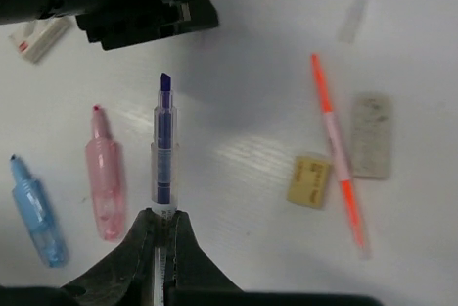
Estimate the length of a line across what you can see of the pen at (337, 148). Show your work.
Real size: about 14.5 cm
Edge pixels: (314, 54), (364, 257)
Apparent size = sqrt((364 - 314)^2 + (257 - 54)^2) = 209 px
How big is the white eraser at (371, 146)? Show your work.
Real size: about 5.7 cm
Edge pixels: (371, 93), (371, 178)
Apparent size = 178 - 93 = 85 px
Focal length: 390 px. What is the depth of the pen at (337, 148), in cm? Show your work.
Depth = focal length * real size / apparent size = 390 * 14.5 / 209 = 27.1 cm
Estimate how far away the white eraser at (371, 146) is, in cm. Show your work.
Depth = focal length * real size / apparent size = 390 * 5.7 / 85 = 26.2 cm
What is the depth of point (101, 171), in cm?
32.3
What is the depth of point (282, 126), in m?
0.28
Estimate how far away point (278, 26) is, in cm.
28.8
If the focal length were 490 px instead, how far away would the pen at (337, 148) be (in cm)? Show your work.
Depth = focal length * real size / apparent size = 490 * 14.5 / 209 = 34.0 cm
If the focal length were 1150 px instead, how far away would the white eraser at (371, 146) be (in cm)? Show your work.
Depth = focal length * real size / apparent size = 1150 * 5.7 / 85 = 77.1 cm
